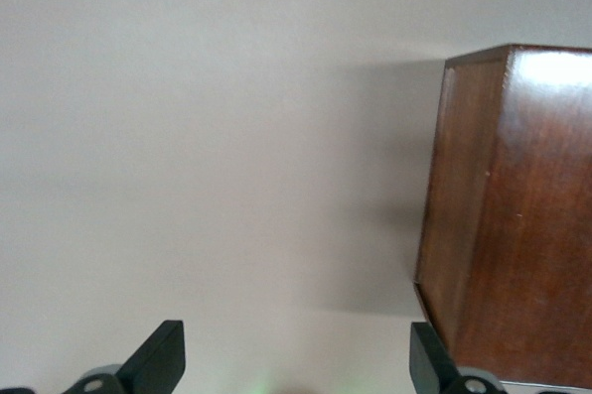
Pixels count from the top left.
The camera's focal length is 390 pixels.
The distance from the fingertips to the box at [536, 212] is 0.294 m.
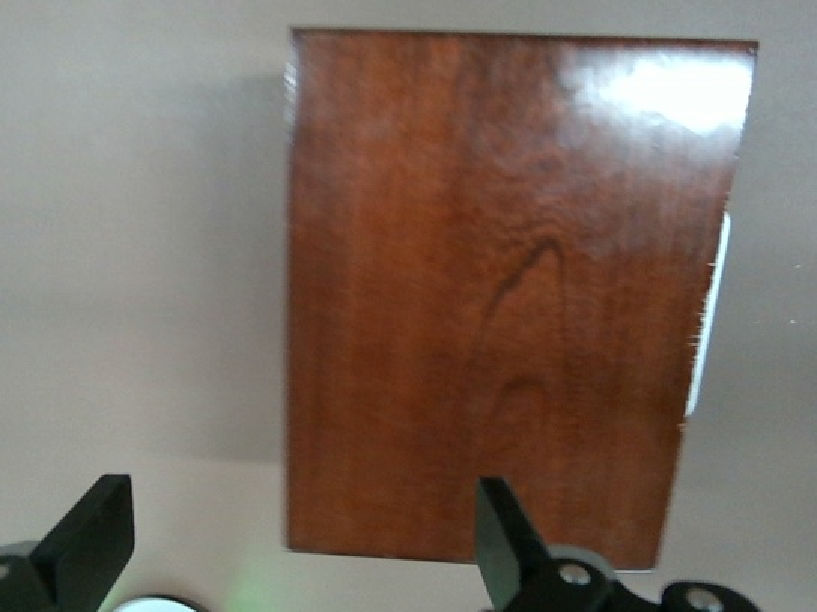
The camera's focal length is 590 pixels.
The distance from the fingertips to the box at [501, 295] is 0.225 m.
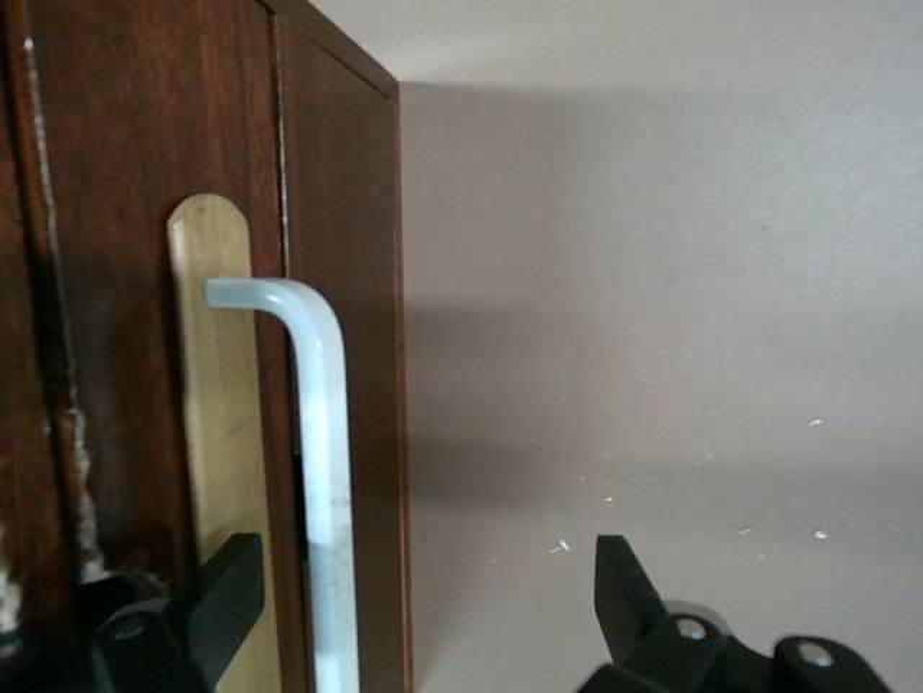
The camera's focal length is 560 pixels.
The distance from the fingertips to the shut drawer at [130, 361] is 0.097 m.
